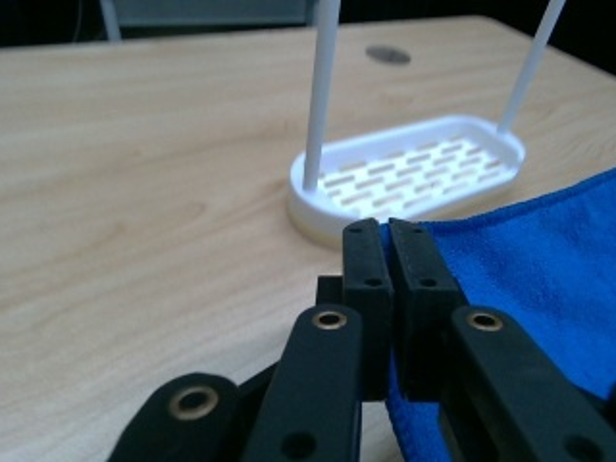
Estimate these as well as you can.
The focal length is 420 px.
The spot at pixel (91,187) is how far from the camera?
The picture puts the spot at pixel (91,187) at a depth of 24.0 cm.

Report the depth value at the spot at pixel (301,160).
From where the picture was taken, the spot at pixel (301,160) is about 23.5 cm away.

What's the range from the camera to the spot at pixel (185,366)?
Seen from the camera, the spot at pixel (185,366) lies at a depth of 16.9 cm.

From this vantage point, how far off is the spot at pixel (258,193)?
Relative to the camera, the spot at pixel (258,193) sits at a depth of 25.0 cm.

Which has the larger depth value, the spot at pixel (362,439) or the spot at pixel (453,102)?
Of the spot at pixel (362,439) and the spot at pixel (453,102), the camera is farther from the spot at pixel (453,102).

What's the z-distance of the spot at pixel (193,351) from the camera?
The picture puts the spot at pixel (193,351) at a depth of 17.4 cm.

